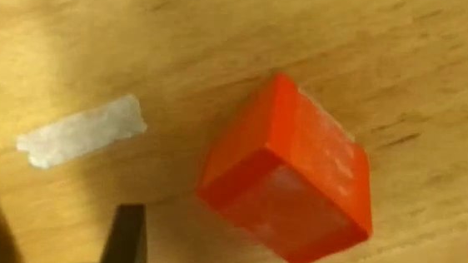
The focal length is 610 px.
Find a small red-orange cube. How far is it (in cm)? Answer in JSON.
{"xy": [288, 181], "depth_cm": 15.0}
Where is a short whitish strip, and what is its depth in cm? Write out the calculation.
Pixel: (82, 130)
Edge pixels: (26, 154), (140, 111)
Size in pixels = sqrt((140 - 26)^2 + (154 - 111)^2) = 122 px
Real size ≈ 4.0 cm
Depth = focal length * real size / size in pixels = 610 * 4.0 / 122 = 20.0 cm
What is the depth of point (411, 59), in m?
0.182
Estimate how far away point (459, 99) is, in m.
0.187
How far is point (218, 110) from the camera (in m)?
0.189
